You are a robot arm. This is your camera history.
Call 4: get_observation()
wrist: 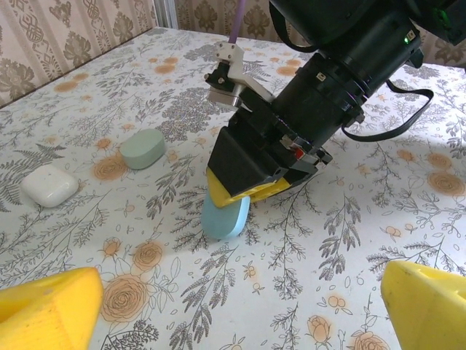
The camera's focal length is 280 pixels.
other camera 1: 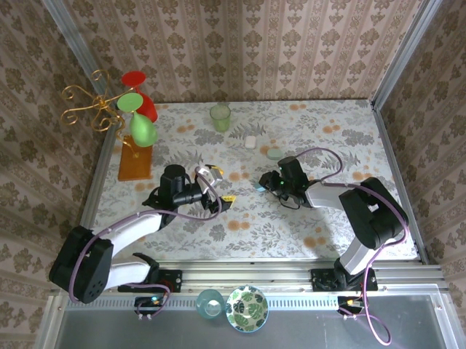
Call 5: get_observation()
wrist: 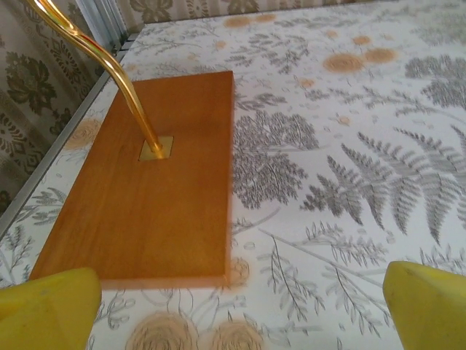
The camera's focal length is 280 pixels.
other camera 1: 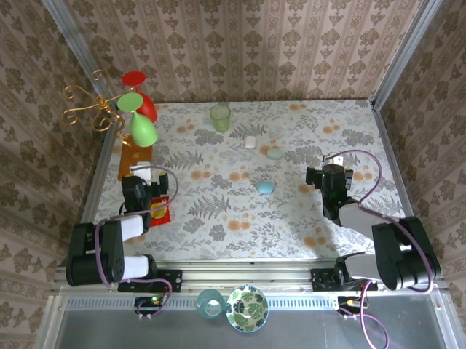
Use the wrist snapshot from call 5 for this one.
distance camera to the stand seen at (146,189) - 204 mm
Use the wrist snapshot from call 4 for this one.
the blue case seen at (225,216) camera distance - 263 mm
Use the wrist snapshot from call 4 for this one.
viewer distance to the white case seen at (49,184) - 308 mm
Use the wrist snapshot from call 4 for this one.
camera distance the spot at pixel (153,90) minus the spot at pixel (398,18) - 308 mm
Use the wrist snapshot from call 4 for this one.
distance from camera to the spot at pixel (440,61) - 580 mm
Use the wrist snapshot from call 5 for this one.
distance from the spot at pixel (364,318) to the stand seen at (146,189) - 158 mm
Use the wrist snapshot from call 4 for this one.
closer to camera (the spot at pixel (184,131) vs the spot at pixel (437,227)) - the spot at pixel (437,227)
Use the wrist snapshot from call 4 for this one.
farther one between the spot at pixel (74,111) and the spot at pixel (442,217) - the spot at pixel (74,111)
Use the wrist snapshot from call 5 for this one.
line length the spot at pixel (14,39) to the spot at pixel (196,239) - 328 mm
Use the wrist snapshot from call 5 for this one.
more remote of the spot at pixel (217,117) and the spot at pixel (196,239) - the spot at pixel (217,117)
